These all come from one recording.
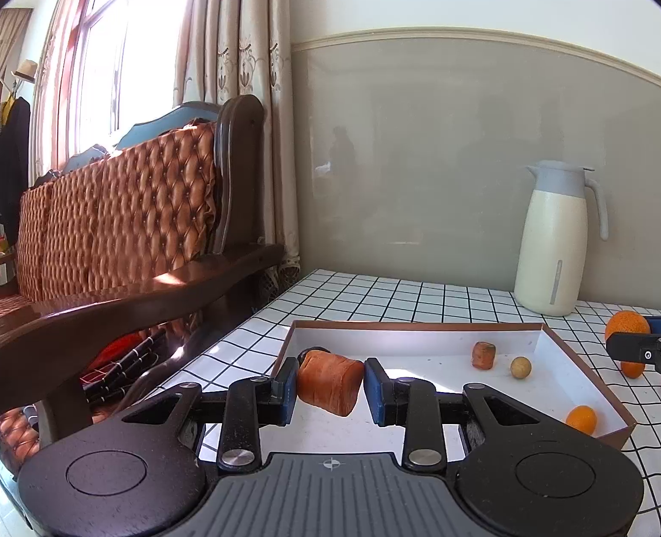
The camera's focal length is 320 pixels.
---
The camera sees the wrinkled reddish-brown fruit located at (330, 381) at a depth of 0.128 meters.
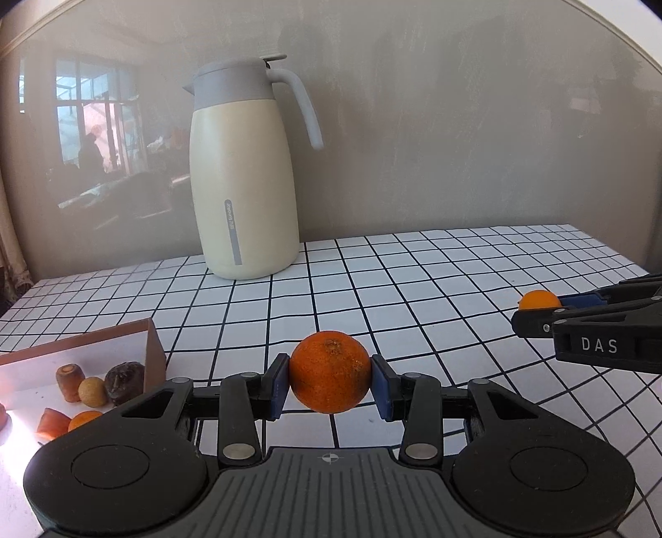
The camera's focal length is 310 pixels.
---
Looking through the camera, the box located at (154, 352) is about 0.208 meters away.
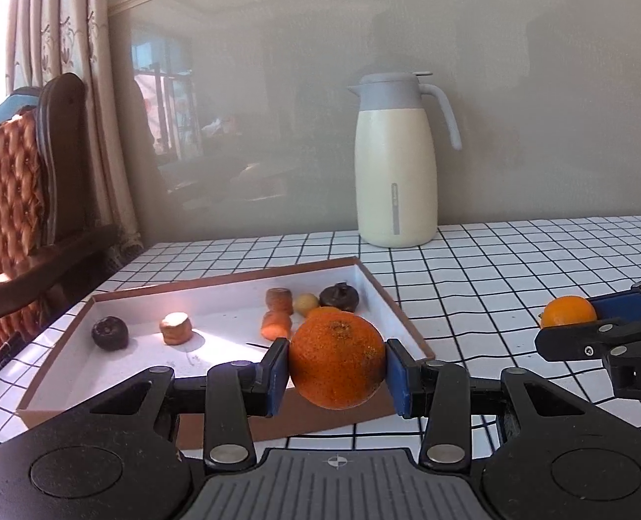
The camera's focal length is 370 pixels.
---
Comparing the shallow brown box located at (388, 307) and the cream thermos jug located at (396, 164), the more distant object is the cream thermos jug.
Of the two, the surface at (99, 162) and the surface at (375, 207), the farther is the surface at (99, 162).
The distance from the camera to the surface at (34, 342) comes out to 0.368 meters.
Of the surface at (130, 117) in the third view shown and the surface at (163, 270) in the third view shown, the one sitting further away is the surface at (130, 117) in the third view shown.
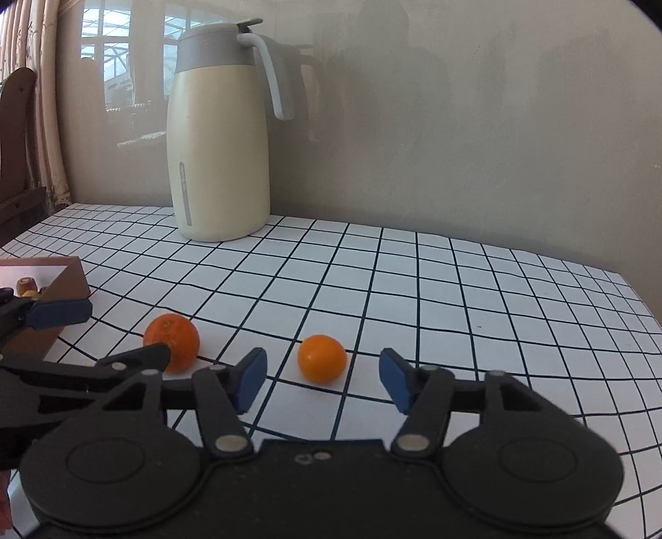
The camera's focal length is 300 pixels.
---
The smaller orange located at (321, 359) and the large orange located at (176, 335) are 0.096 meters apart.
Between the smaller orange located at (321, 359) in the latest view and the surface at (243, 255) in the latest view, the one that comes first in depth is the smaller orange located at (321, 359) in the latest view.
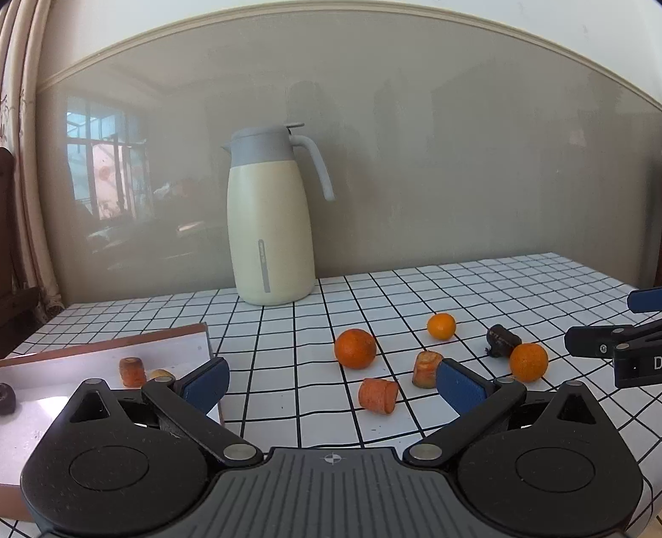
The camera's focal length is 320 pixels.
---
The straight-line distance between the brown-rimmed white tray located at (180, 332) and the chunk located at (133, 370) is 0.069 meters.
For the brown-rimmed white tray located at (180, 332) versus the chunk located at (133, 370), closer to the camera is the chunk.
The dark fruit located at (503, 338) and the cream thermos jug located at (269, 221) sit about 0.333 meters from each other.
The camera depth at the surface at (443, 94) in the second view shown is 0.425 meters.
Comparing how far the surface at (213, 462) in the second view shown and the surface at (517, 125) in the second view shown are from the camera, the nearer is the surface at (213, 462) in the second view shown.
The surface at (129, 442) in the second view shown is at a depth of 0.053 meters.
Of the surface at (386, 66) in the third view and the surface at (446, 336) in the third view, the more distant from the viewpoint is the surface at (386, 66) in the third view.
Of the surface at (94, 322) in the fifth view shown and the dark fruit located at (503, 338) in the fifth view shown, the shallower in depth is the dark fruit located at (503, 338) in the fifth view shown.
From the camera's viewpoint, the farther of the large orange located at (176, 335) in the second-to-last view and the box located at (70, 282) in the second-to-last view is the box.
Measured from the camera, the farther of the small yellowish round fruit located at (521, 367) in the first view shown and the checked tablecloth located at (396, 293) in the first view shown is the checked tablecloth.
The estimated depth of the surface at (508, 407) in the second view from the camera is 0.075 meters.
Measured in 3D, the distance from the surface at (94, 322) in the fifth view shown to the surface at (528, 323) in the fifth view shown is 0.674 meters.
